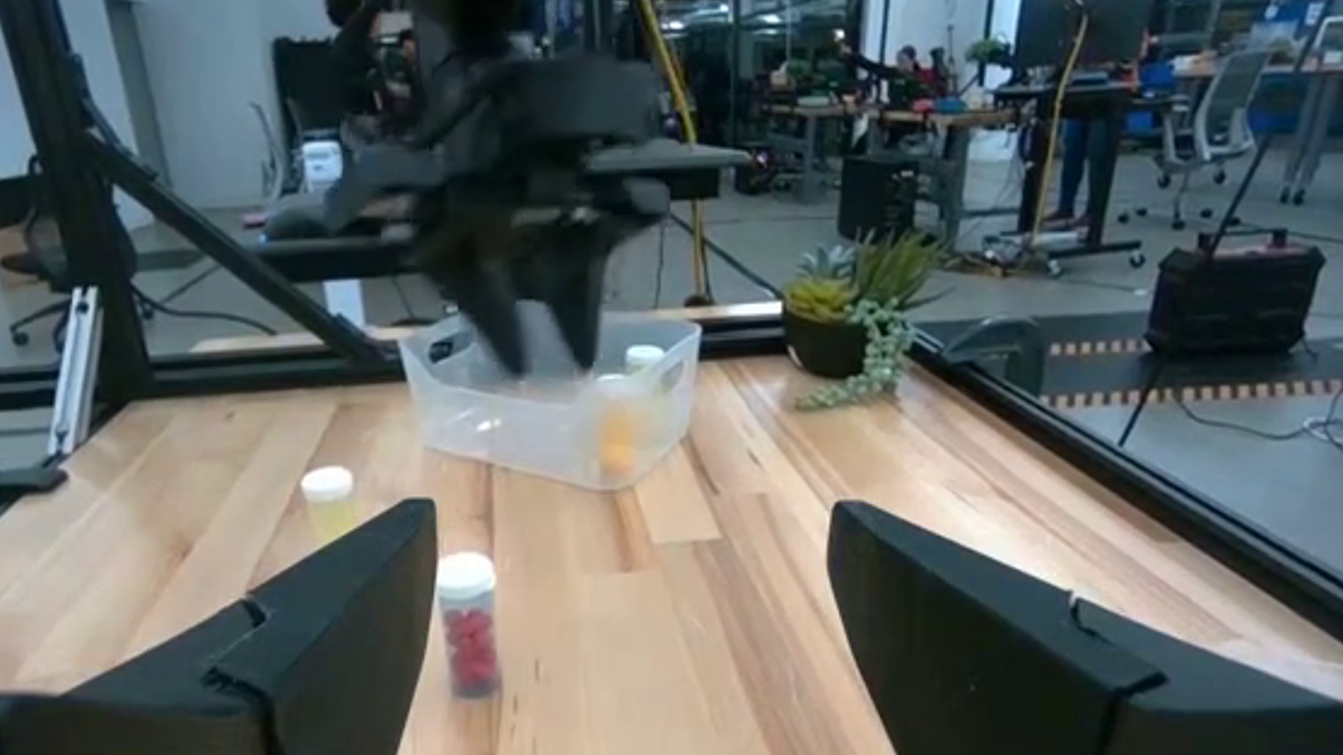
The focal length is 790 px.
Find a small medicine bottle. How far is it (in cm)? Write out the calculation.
Pixel: (464, 575)
Edge pixels: (464, 553), (471, 695)
Size in pixels = sqrt((471 - 464)^2 + (695 - 553)^2) = 142 px
True size: about 6.5 cm
Depth = focal length * true size / size in pixels = 790 * 6.5 / 142 = 36.2 cm
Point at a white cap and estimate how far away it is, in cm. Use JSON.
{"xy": [324, 483], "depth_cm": 42.1}
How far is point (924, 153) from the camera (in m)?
4.51
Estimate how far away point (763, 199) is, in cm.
539.9
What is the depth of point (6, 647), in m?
0.40
